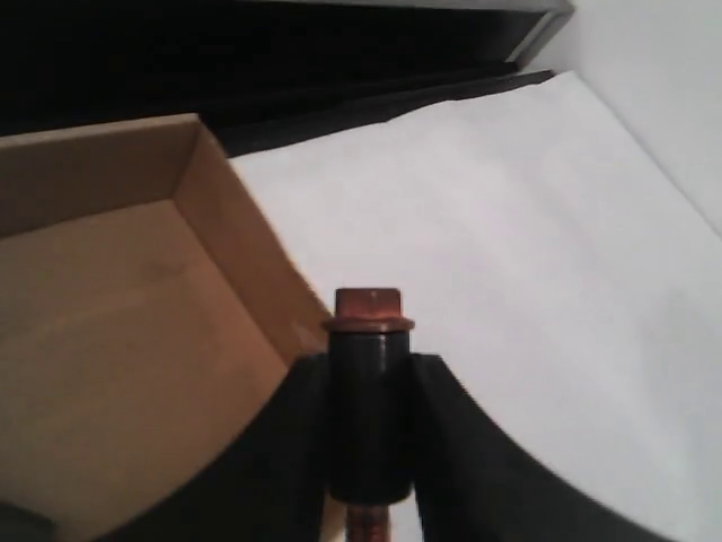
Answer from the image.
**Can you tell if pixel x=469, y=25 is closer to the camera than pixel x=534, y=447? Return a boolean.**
false

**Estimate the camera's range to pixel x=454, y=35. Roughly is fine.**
approx. 403 millimetres

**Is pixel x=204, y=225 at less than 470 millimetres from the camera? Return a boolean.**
true

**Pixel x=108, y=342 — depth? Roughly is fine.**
approx. 188 millimetres

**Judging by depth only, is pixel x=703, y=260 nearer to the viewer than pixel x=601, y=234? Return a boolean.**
false

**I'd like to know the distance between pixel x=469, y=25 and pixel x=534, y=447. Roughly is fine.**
approx. 294 millimetres

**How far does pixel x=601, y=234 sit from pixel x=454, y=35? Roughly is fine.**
approx. 182 millimetres

